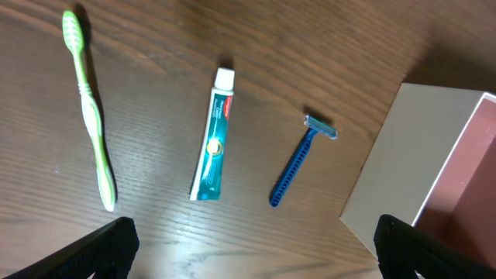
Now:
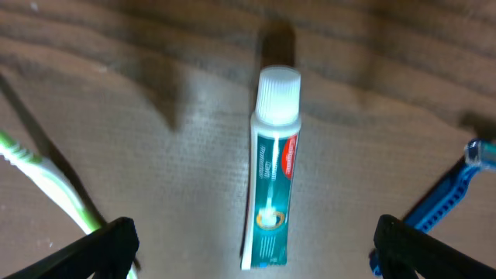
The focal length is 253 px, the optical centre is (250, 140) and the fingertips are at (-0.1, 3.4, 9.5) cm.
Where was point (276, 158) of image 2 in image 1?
[221, 105]
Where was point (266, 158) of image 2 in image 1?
[217, 105]
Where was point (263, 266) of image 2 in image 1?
[204, 198]
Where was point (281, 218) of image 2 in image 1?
[220, 147]
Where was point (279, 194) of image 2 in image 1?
[220, 129]
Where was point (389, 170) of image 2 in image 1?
[275, 133]
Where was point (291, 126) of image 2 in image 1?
[229, 91]
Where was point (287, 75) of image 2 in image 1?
[229, 70]
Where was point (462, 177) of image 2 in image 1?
[307, 138]
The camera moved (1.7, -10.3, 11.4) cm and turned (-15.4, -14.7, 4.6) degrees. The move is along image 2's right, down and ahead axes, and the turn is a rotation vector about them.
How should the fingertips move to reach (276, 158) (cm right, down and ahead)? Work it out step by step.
Match in image 1: (221, 105)
Lens distortion: small
Corrected for the turn = (221, 105) rotated by (15.4, 14.7, -4.6) degrees = (281, 31)
Disparity in y = 31 - 158 = -127 px
Pixels from centre = 31 - 140 = -109 px
Depth = (focal length × move down - pixels from centre × move ahead) / disparity = (253 × (-10.3) - (-109) × 11.4) / (-127) = (-2605.9 - (-1242.6)) / (-127) = -1363.3 / (-127) = 10.7 cm
Right of the camera = (x - centre x) × depth / focal length = (276 - 250) × 10.7 / 253 = 1.1 cm
Down from the camera = (y - centre y) × depth / focal length = (158 - 140) × 10.7 / 253 = 0.8 cm
From the fingertips = (right, down, depth) - fingertips = (1.1, 0.8, 10.7) - (-0.1, 3.4, 9.5) = (1.2, -2.6, 1.2) cm
Would the fingertips close on that exact spot? no
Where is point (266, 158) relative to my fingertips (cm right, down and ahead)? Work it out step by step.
Match in image 1: (217, 105)
Lens distortion: small
Corrected for the turn = (217, 105) rotated by (15.4, 14.7, -4.6) degrees = (277, 31)
Disparity in y = 31 - 158 = -127 px
Pixels from centre = 31 - 140 = -109 px
Depth = (focal length × move down - pixels from centre × move ahead) / disparity = (253 × (-10.3) - (-109) × 11.4) / (-127) = (-2605.9 - (-1242.6)) / (-127) = -1363.3 / (-127) = 10.7 cm
Right of the camera = (x - centre x) × depth / focal length = (266 - 250) × 10.7 / 253 = 0.7 cm
Down from the camera = (y - centre y) × depth / focal length = (158 - 140) × 10.7 / 253 = 0.8 cm
From the fingertips = (right, down, depth) - fingertips = (0.7, 0.8, 10.7) - (-0.1, 3.4, 9.5) = (0.8, -2.6, 1.2) cm
Would the fingertips close on that exact spot? no
